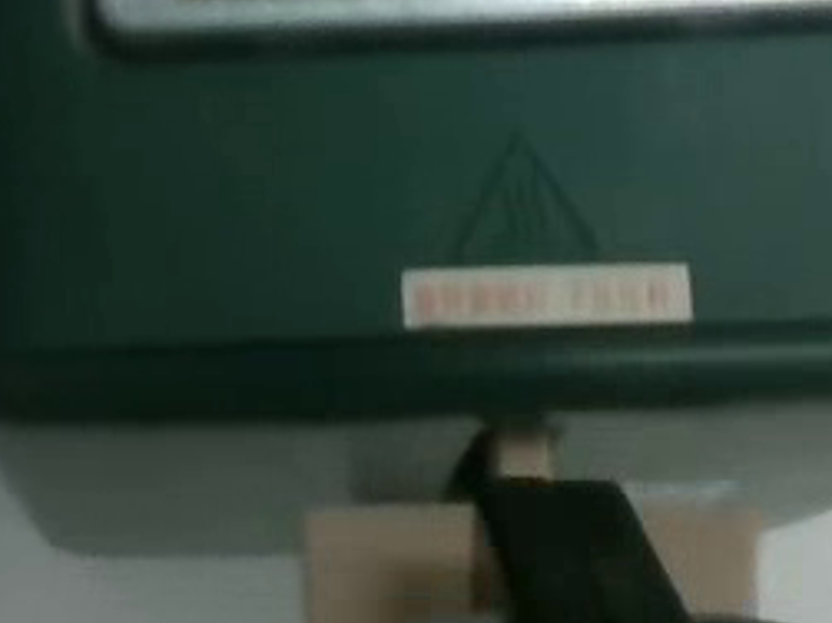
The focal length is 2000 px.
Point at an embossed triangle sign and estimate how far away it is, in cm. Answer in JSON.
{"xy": [525, 207], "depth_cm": 21.4}
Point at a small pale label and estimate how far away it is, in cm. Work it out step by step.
Location: (548, 296)
Edges: (402, 301), (690, 293)
Span in pixels = √((690 - 402)² + (301 - 293)²) = 288 px
Actual span ≈ 3.0 cm
Distance from the camera = focal length × actual span / span in pixels = 2000 × 3.0 / 288 = 20.8 cm
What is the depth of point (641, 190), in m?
0.215
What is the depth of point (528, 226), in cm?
21.4
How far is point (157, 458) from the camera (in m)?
0.238
